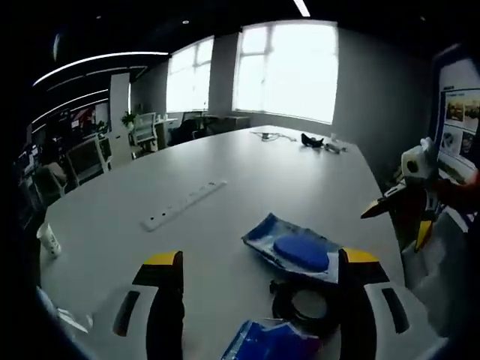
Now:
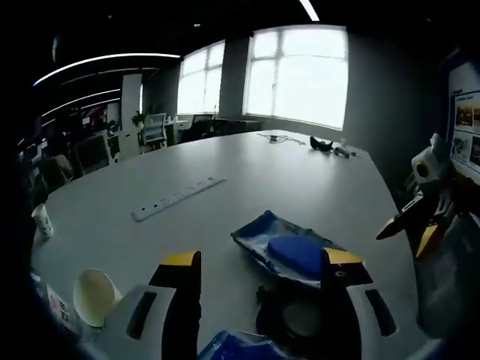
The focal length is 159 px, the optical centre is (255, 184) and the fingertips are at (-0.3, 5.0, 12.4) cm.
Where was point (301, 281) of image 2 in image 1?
[305, 274]
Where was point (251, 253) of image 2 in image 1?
[262, 254]
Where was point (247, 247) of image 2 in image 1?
[257, 248]
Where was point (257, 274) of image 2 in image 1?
[268, 270]
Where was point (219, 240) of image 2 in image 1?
[229, 243]
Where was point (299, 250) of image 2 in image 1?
[301, 248]
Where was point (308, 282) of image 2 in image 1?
[311, 274]
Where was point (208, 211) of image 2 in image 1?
[215, 216]
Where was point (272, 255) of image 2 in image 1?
[278, 253]
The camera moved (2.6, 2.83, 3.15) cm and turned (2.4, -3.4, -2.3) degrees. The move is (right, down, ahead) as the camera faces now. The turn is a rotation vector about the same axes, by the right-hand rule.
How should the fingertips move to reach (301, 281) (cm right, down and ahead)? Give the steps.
Match in image 1: (305, 274)
Lens distortion: too large to triangulate
Estimated depth ≈ 16.6 cm
Right of the camera ≈ 5.7 cm
Down from the camera ≈ 12.1 cm
Offset = (right, down, depth) - fingertips = (5.7, 12.1, 16.6) - (-0.3, 5.0, 12.4) = (6.0, 7.1, 4.2) cm
If I closed now, would that point be between the fingertips? no
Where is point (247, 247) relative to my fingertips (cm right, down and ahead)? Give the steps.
Match in image 1: (257, 248)
Lens distortion: small
With the camera's turn undone = (257, 248) rotated by (-2.4, 3.4, 2.3) degrees = (264, 256)
Parallax in x = 264 - 247 = 17 px
Pixels from centre = 264 - 255 = 9 px
Depth = (focal length × move right - pixels from centre × move ahead) / parallax = (159 × 2.6 - 9 × 3.15) / 17 = (413.4 - 28.35) / 17 = 385.05 / 17 = 22.7 cm
Right of the camera ≈ -1.2 cm
Down from the camera ≈ 9.5 cm
Offset = (right, down, depth) - fingertips = (-1.2, 9.5, 22.7) - (-0.3, 5.0, 12.4) = (-0.9, 4.5, 10.3) cm
If I closed now, would that point be between the fingertips? no
